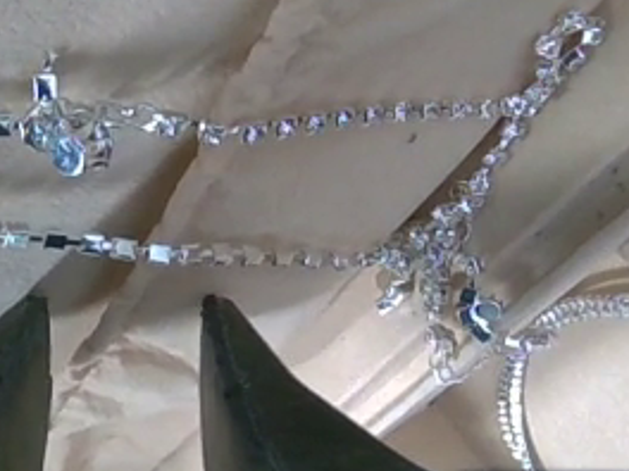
Operator: Which would the camera see as farther away: the point at (415,91) or the point at (48,70)?
Robot: the point at (415,91)
Operator: depth from camera for the point at (594,248)
(in inches)
Robot: 5.9 inches
Operator: How far off is the point at (389,358) from whoever took this picture? (in inches)
Robot: 6.9 inches
Operator: Guess how far the point at (201,93) is from the lens. (in inches)
Robot: 4.5 inches
Operator: Compared with the point at (89,272), is the point at (55,110) closer to the camera? Answer yes or no.
Robot: yes
